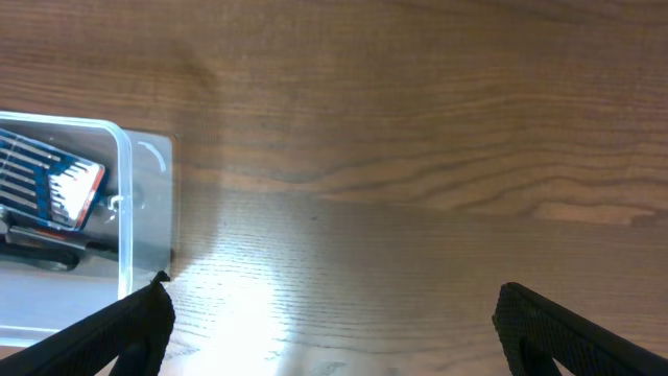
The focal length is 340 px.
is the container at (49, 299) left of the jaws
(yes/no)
Yes.
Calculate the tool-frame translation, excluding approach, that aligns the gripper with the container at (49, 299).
314 mm left; 197 mm down.
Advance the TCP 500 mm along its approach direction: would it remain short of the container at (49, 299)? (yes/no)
No.
